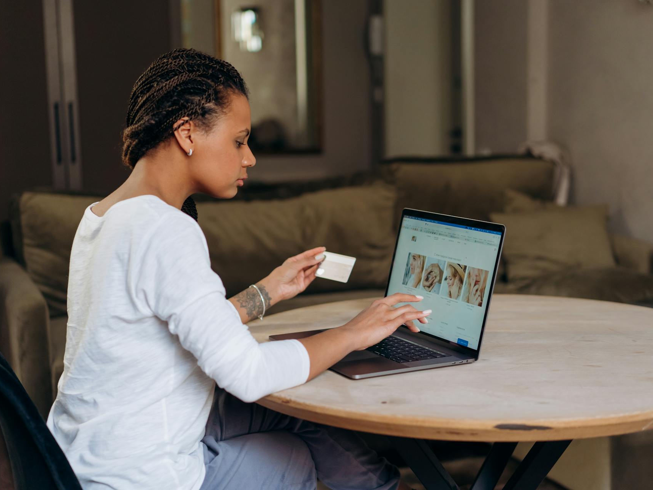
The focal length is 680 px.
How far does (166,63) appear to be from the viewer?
3.72ft

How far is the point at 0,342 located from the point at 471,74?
3.29 meters

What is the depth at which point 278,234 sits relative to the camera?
2719 mm

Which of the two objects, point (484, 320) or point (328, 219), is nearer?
point (484, 320)

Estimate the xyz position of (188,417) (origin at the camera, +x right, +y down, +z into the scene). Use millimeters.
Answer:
(-217, 272, 1073)

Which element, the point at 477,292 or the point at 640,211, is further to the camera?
the point at 640,211

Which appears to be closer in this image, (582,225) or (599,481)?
(599,481)

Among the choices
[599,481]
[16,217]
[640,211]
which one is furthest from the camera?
[640,211]

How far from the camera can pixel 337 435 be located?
1291 mm

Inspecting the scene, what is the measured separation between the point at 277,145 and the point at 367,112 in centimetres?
88

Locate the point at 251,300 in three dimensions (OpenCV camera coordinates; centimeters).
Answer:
(-16, 12, 148)

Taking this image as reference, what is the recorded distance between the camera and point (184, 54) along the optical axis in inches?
45.0

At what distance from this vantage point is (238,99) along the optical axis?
1131mm

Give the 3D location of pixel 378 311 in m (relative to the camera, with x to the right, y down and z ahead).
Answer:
(0.09, 0.11, 1.14)

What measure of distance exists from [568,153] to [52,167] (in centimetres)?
264

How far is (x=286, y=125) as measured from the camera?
5.53 metres

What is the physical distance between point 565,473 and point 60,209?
186 cm

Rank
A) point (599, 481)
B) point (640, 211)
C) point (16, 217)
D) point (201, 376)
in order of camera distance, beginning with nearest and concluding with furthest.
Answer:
point (201, 376) < point (599, 481) < point (16, 217) < point (640, 211)

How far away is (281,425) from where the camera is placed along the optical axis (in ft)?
4.38

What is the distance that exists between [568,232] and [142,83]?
210 centimetres

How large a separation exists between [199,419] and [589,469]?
1.25 metres

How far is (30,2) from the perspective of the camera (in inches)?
132

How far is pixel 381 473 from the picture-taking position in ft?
4.24
